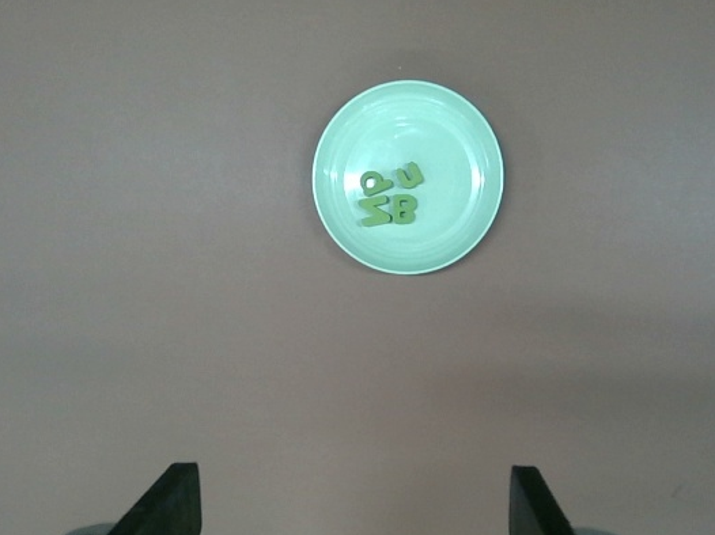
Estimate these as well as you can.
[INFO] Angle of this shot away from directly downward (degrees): 7 degrees
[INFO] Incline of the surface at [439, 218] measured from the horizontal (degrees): 2 degrees
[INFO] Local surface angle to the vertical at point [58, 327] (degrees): 90 degrees
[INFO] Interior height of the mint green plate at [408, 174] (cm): 2 cm
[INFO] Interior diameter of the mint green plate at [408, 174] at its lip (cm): 19 cm
